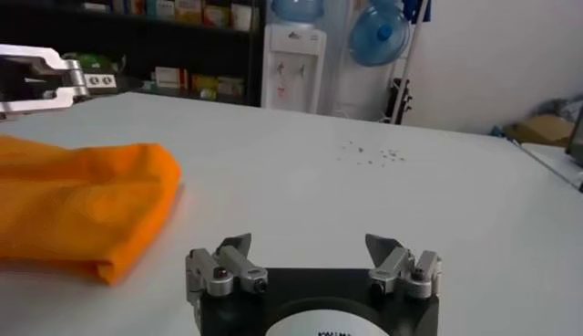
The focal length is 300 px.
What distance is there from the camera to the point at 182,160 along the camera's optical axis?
42.1 cm

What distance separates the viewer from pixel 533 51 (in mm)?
1742

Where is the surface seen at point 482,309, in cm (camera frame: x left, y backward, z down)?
(-16.3, -25.7, 12.1)

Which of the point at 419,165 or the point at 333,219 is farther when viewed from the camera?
the point at 419,165

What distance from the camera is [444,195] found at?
411 mm

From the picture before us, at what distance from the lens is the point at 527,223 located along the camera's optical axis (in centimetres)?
37.5

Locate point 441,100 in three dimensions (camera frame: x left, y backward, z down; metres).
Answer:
(-0.942, -1.911, -0.439)

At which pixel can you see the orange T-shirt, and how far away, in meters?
(78,201), 0.277 meters

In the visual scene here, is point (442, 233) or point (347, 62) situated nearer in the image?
point (442, 233)

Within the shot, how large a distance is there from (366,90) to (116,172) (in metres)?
1.783

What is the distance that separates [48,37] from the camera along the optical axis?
182.1cm

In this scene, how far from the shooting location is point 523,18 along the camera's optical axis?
65.52 inches

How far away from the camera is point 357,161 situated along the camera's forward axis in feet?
1.557

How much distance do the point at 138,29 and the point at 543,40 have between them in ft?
7.770

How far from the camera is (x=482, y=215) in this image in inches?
14.91

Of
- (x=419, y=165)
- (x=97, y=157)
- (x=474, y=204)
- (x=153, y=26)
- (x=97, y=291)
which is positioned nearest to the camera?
(x=97, y=291)

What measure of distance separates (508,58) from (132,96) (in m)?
2.046

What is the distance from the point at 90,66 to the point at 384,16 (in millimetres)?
1575
